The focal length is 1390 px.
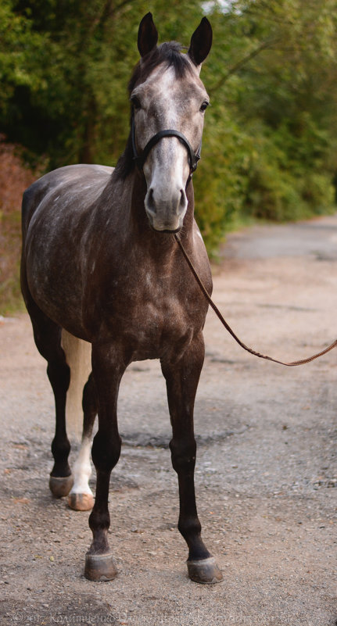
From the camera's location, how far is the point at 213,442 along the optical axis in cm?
962

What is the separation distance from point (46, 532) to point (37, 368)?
637 cm

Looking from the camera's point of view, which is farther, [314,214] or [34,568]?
[314,214]

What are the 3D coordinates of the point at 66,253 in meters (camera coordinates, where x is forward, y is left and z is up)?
(7.45, 0.55, 0.32)

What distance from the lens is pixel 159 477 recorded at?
334 inches

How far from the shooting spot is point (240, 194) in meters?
37.2

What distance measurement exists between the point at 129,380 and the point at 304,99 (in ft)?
194

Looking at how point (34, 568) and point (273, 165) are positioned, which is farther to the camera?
point (273, 165)

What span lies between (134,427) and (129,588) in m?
4.14

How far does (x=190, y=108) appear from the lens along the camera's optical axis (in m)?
5.38

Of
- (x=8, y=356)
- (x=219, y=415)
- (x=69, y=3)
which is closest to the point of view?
(x=219, y=415)

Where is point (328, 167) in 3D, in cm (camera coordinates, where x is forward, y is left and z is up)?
(7287, -843, 765)

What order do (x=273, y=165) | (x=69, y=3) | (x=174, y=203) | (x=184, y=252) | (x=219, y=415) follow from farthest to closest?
(x=273, y=165)
(x=69, y=3)
(x=219, y=415)
(x=184, y=252)
(x=174, y=203)

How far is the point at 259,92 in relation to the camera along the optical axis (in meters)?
64.2

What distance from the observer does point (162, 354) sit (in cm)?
630

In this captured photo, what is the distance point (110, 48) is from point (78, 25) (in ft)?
3.95

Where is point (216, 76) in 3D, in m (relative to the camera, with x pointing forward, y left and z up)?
(26.39, -0.91, 4.50)

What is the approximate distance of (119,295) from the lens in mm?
6016

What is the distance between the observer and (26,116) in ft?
88.6

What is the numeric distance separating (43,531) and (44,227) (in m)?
1.96

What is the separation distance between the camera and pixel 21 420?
10.5 m

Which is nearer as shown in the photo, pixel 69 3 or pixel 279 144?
pixel 69 3

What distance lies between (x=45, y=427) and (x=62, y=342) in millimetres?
1836
